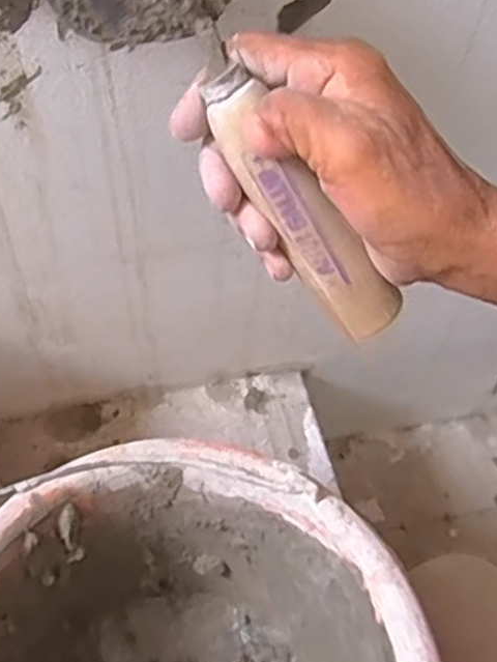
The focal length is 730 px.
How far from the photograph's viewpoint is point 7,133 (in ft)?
1.143

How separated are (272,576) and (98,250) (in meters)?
0.226

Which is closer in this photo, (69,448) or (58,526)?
(58,526)

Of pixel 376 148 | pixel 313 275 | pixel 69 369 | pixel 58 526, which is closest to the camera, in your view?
pixel 376 148

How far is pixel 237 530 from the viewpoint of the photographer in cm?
44.4

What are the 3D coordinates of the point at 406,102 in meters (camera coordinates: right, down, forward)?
(0.058, -0.085, 0.269)

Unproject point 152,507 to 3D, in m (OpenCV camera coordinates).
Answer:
(-0.057, 0.103, 0.435)

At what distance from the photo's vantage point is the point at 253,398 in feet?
2.015

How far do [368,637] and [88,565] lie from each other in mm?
168

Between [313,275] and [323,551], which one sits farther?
[323,551]

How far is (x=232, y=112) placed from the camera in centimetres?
27.5

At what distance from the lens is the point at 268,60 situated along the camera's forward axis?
0.282 meters

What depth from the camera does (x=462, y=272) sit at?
289mm

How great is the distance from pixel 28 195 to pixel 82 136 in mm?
50

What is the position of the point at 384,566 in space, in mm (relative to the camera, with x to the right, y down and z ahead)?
(67, 117, 389)

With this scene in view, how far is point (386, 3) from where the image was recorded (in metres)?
0.342

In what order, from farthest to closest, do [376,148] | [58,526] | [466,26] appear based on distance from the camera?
[58,526] → [466,26] → [376,148]

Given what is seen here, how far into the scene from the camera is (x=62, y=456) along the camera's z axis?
57.2 cm

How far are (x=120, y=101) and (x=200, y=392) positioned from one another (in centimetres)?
31.0

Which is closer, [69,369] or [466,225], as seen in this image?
[466,225]

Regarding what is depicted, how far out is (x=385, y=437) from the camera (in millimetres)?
785

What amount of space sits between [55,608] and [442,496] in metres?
0.449

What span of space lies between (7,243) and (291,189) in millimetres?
204
